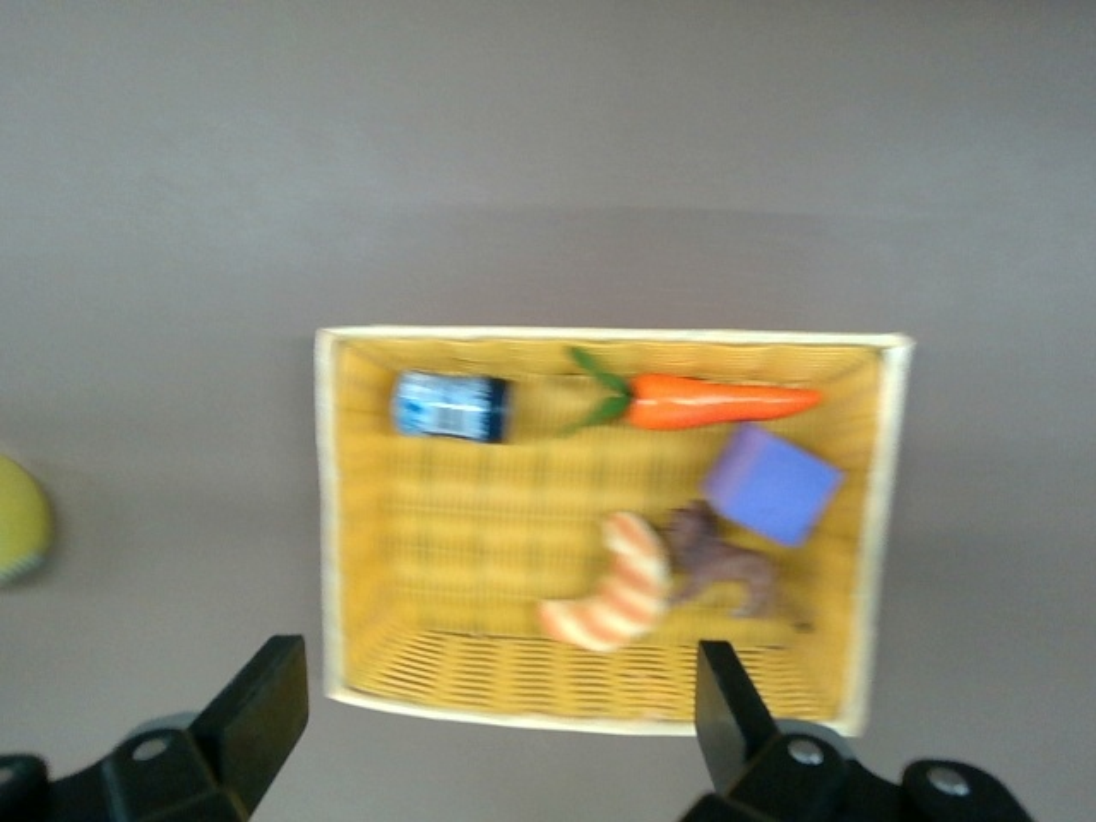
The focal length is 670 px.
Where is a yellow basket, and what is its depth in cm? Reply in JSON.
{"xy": [451, 535], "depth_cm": 52.6}
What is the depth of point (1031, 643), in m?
0.524
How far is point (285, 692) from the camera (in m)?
0.137
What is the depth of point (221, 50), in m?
0.479
